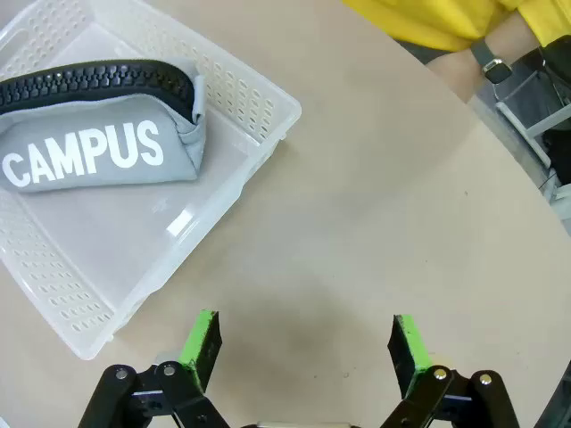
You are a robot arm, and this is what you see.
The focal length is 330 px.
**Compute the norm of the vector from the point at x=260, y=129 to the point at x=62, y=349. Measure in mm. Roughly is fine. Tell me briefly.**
About 270 millimeters.

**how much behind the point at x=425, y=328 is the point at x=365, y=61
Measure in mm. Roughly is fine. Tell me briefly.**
by 41 millimeters

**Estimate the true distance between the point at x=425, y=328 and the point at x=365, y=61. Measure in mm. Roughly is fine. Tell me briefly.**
Roughly 245 millimeters in a straight line.

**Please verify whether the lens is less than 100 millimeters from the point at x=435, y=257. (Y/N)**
N.

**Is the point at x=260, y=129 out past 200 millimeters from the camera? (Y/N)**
Y.

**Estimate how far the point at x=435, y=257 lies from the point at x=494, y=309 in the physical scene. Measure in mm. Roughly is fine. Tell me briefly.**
78 millimeters

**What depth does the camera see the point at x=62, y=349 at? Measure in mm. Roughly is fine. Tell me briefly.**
Somewhere near 242 millimeters.

